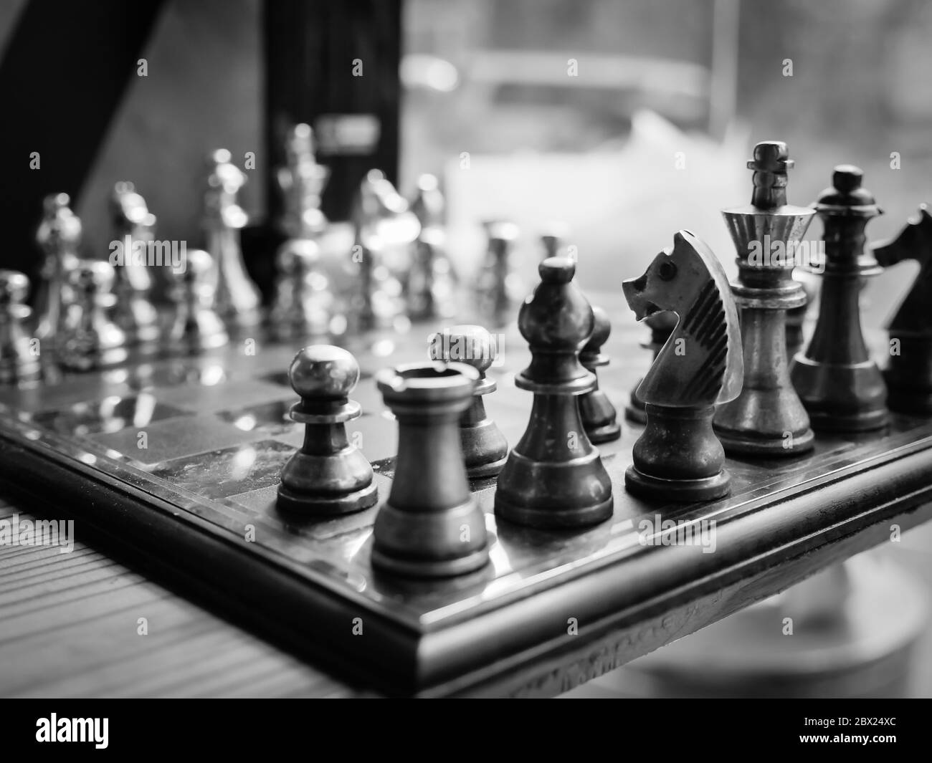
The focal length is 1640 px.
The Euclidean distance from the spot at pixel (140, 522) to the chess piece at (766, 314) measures 15.2 cm.
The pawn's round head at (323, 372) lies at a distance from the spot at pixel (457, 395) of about 4.5 cm.
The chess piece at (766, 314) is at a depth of 38.6 cm.
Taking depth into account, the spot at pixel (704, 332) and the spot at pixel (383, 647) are 10.1 cm apart.
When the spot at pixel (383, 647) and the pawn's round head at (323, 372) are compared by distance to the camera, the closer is the spot at pixel (383, 647).
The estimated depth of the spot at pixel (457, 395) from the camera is 30.8 cm.
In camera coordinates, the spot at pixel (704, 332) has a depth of 34.5 cm.
